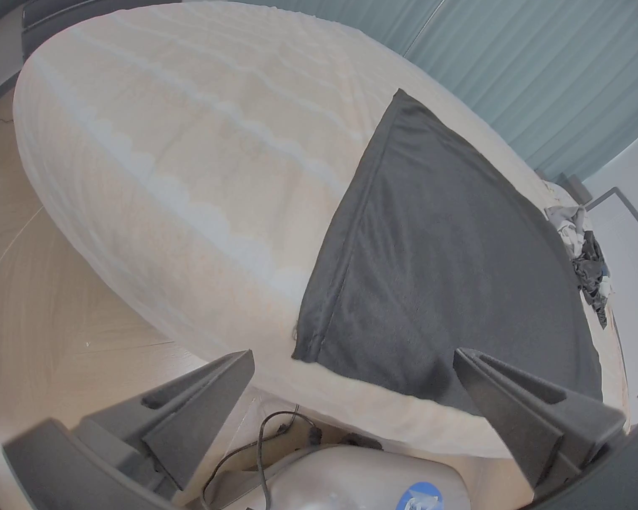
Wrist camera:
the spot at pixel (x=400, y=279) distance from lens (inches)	4.7
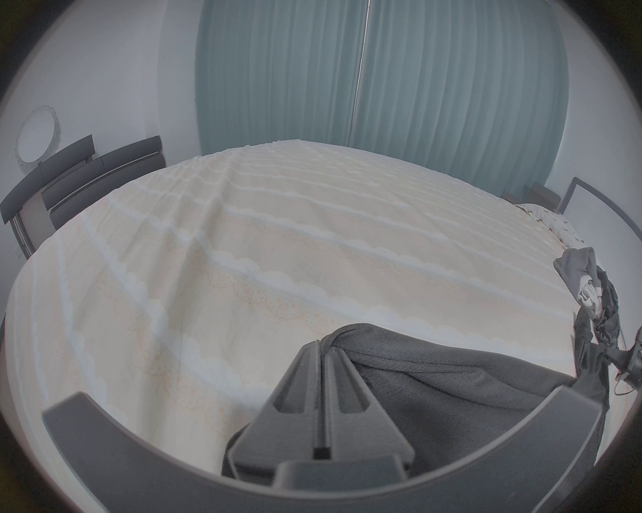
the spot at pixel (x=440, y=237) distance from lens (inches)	8.3
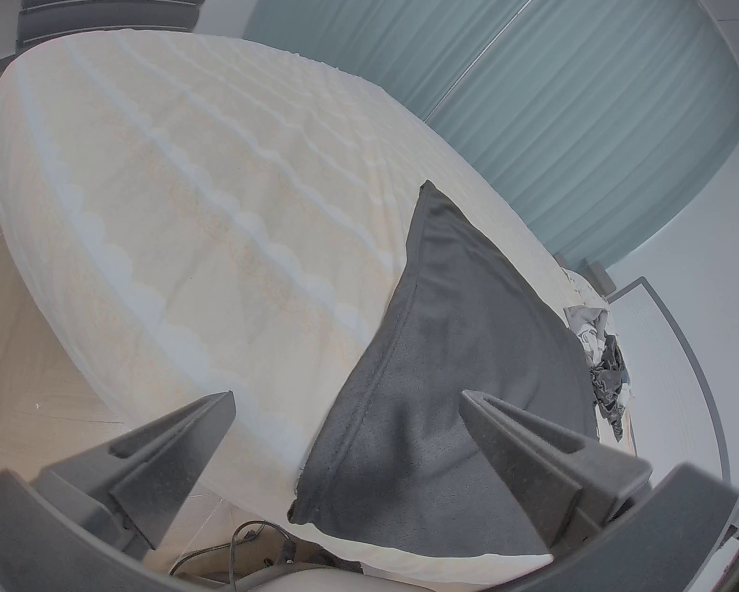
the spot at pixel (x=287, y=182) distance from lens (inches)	7.1
